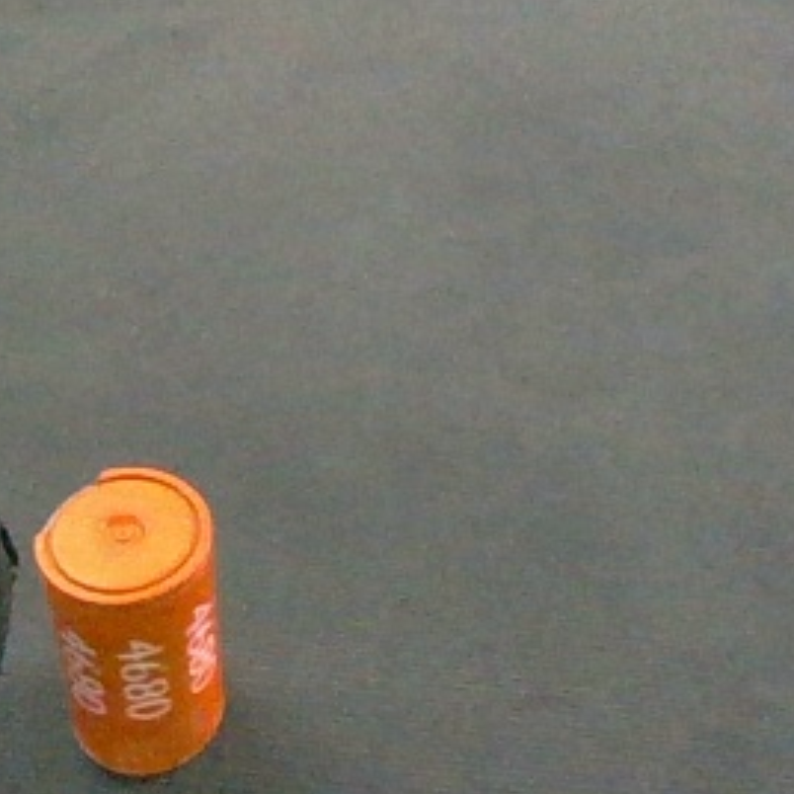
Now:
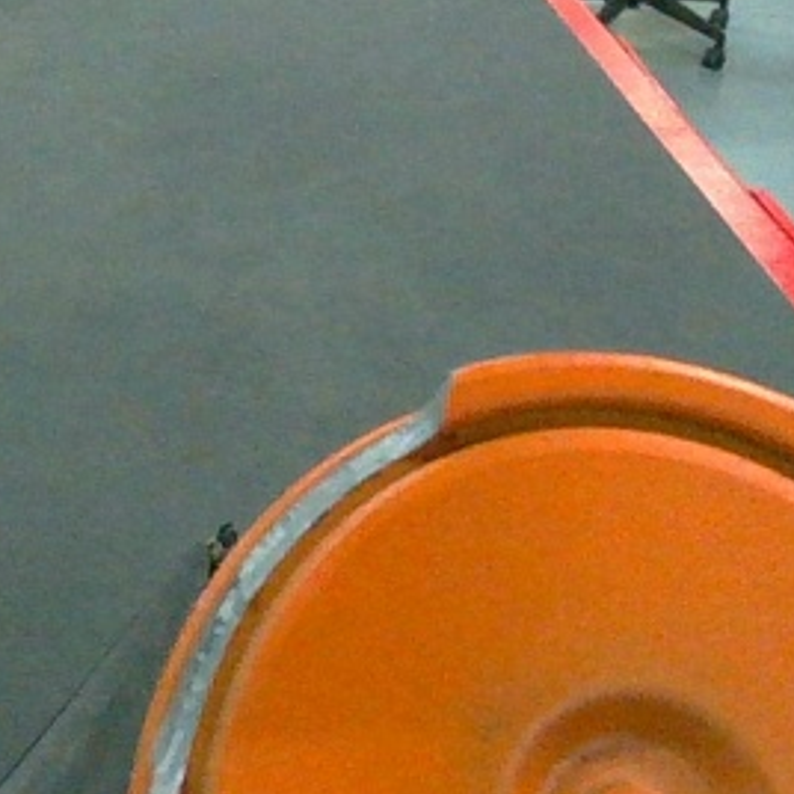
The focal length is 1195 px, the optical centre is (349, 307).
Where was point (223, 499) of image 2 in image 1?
[584, 781]
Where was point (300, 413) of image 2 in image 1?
[671, 648]
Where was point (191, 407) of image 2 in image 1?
[532, 617]
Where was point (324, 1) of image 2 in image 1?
[641, 4]
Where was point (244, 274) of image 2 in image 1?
[581, 406]
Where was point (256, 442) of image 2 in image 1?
[618, 689]
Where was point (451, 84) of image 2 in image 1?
out of view
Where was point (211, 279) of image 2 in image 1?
[543, 411]
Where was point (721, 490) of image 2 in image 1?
out of view
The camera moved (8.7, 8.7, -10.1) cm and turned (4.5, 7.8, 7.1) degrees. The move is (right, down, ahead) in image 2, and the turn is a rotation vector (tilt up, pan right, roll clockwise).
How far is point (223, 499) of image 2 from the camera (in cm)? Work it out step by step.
Same point in image 1: (584, 781)
Lens distortion: small
Without the rotation = (584, 781) rotated by (-4.5, -7.8, -7.1) degrees = (487, 858)
Disparity in y = 858 - 499 = 359 px
Pixels from centre = 858 - 307 = 551 px
Depth = (focal length · move down - pixels from centre · move ahead) / disparity = (1195 · 8.7 - 551 · (-10.1)) / 359 = (10396.5 - (-5565.1)) / 359 = 15961.6 / 359 = 44.5 cm
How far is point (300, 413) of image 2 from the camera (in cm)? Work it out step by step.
Same point in image 1: (671, 648)
Lens distortion: small
Without the rotation = (671, 648) rotated by (-4.5, -7.8, -7.1) degrees = (552, 707)
Disparity in y = 707 - 413 = 294 px
Pixels from centre = 707 - 307 = 400 px
Depth = (focal length · move down - pixels from centre · move ahead) / disparity = (1195 · 8.7 - 400 · (-10.1)) / 294 = (10396.5 - (-4040)) / 294 = 14436.5 / 294 = 49.1 cm
